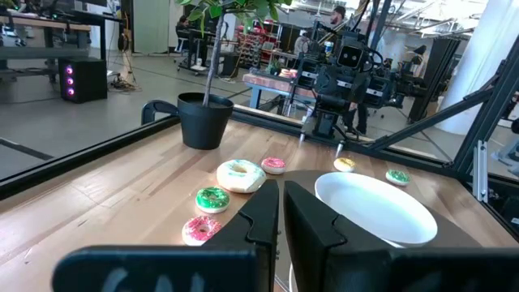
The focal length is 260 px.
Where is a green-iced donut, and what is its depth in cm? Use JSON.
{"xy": [213, 199], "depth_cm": 37.9}
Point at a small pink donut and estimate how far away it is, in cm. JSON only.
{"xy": [203, 226], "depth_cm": 32.3}
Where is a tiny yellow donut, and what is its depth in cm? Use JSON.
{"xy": [343, 163], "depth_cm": 61.8}
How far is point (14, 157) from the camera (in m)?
1.75
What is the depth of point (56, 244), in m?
0.28
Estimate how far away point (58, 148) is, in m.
1.95
